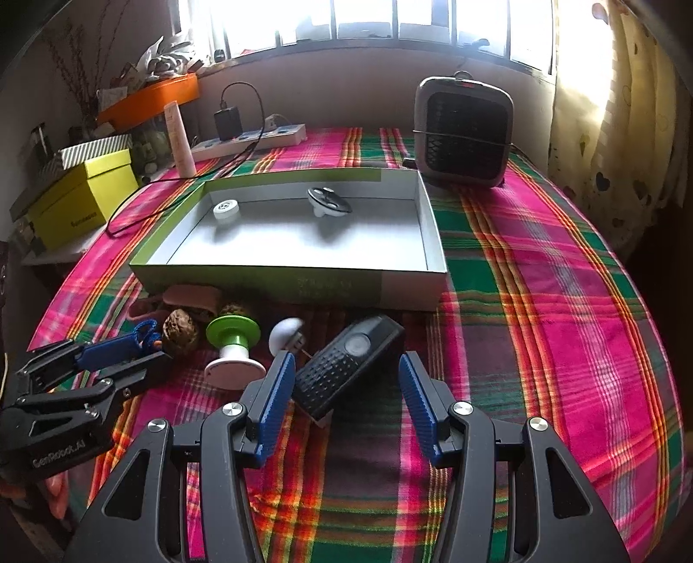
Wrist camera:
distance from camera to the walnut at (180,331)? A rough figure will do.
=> 14 centimeters.
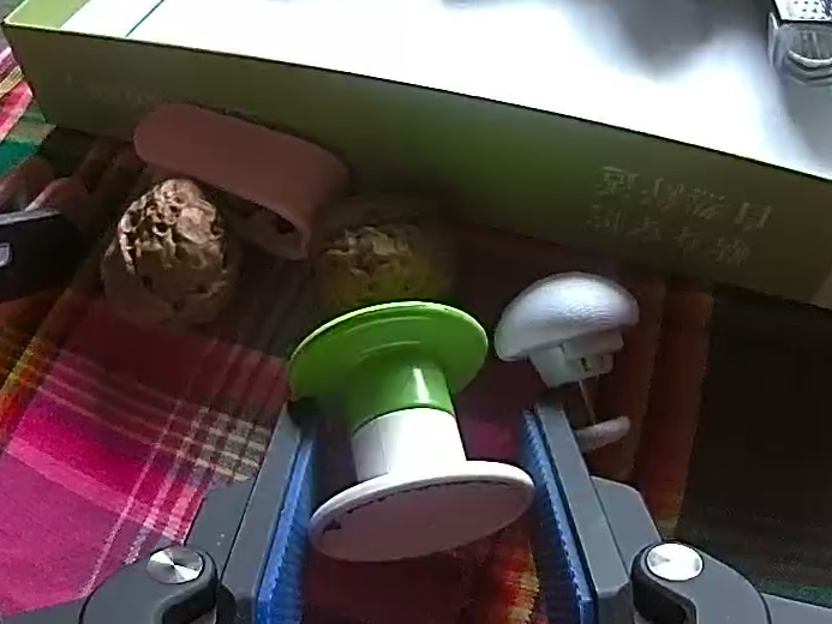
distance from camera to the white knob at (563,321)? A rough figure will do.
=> 12 centimeters.
